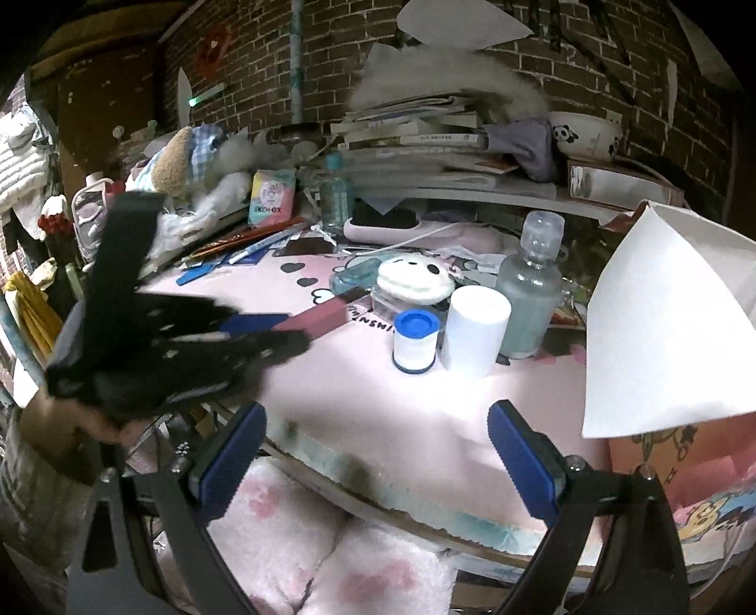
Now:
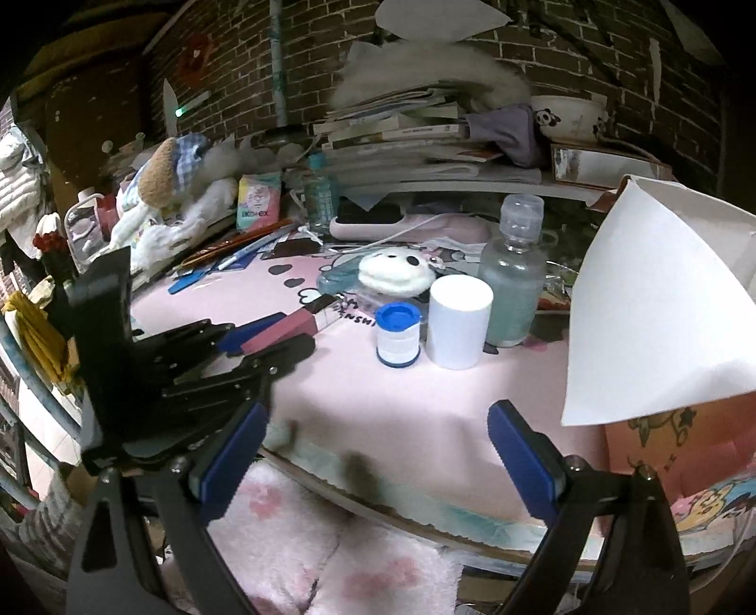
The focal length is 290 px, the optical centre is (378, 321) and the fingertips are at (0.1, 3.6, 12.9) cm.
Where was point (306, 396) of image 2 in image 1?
[316, 397]
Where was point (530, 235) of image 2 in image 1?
[549, 252]
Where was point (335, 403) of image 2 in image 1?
[345, 405]
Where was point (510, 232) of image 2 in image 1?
[530, 248]
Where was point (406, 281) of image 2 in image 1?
[426, 289]
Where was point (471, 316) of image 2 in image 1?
[489, 327]
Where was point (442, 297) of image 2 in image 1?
[462, 307]
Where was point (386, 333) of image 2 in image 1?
[404, 339]
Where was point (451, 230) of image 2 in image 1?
[465, 239]
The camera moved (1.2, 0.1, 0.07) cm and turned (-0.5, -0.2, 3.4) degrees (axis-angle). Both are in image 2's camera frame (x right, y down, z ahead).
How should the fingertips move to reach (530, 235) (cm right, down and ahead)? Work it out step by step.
In image 1: (549, 252)
Lens distortion: too large to triangulate
Depth by eye ≈ 15.2 cm
Right of the camera ≈ 9.2 cm
Down from the camera ≈ -5.2 cm
From the fingertips = (right, down, depth) − fingertips = (9.2, -5.2, 15.2) − (0.1, 3.6, 12.9) = (9.1, -8.8, 2.3) cm
Between the fingers? no
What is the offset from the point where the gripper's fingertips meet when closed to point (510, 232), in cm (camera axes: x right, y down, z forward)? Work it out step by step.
In image 1: (530, 248)
Lens distortion: too large to triangulate
Depth by eye ≈ 15.9 cm
Right of the camera ≈ 8.1 cm
Down from the camera ≈ -5.4 cm
From the fingertips = (right, down, depth) − fingertips = (8.1, -5.4, 15.9) − (0.1, 3.6, 12.9) = (8.0, -9.0, 3.0) cm
Between the fingers? no
